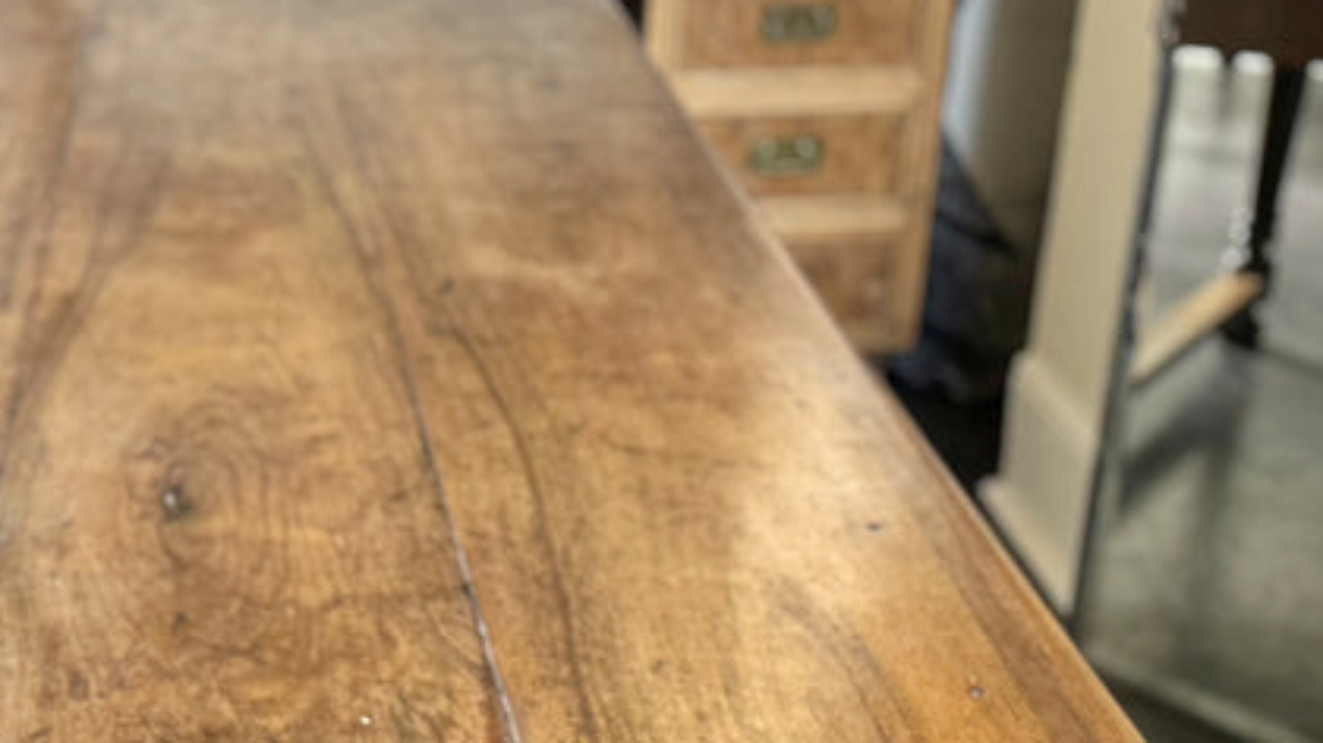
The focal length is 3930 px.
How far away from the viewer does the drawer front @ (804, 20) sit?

~3.96 metres

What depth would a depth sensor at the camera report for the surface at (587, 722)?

~1.89 metres

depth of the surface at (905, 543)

~2.04 metres

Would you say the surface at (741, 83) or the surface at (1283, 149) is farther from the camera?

the surface at (741, 83)

